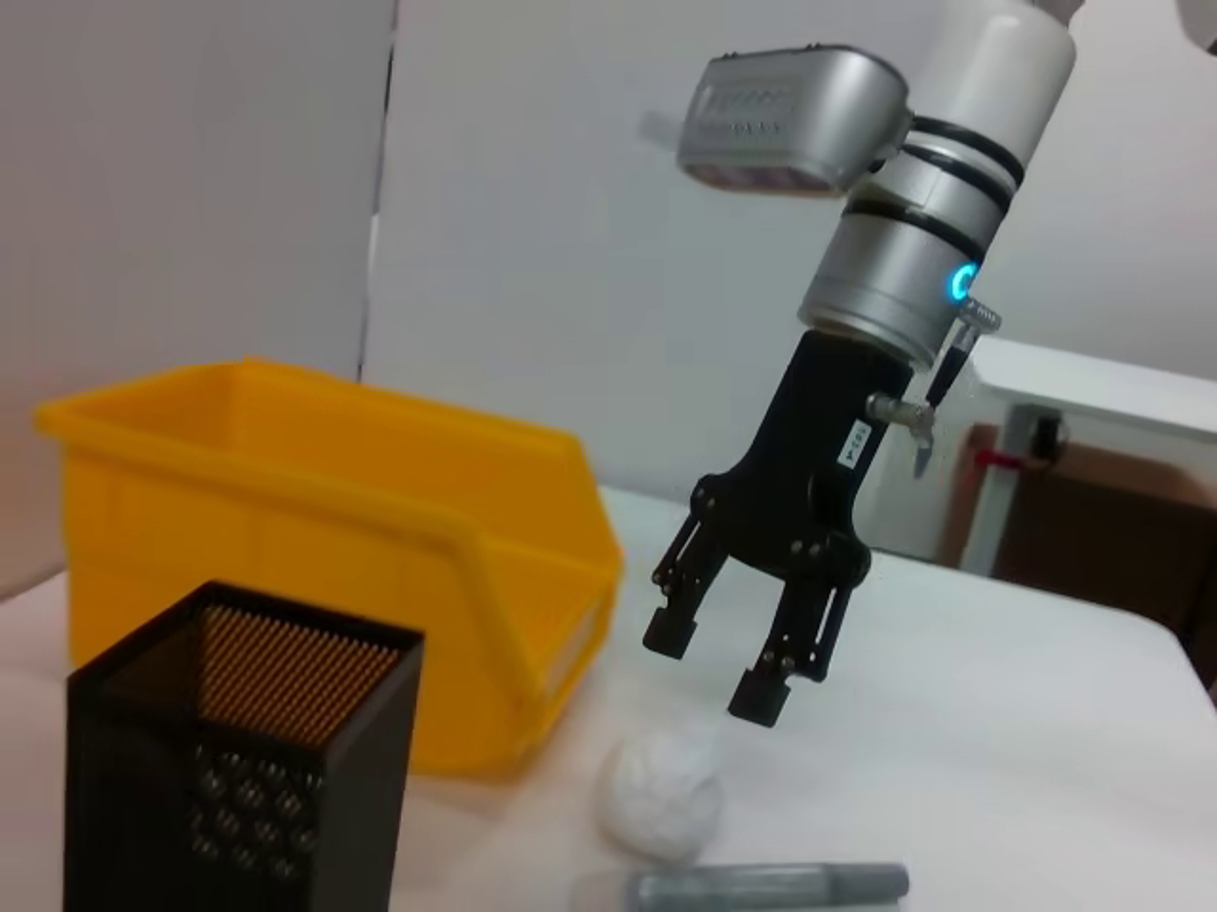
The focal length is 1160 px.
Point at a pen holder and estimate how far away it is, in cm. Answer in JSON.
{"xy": [238, 730], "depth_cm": 28.8}
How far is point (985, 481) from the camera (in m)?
2.244
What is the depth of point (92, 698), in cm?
29.4
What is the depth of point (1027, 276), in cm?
263.0
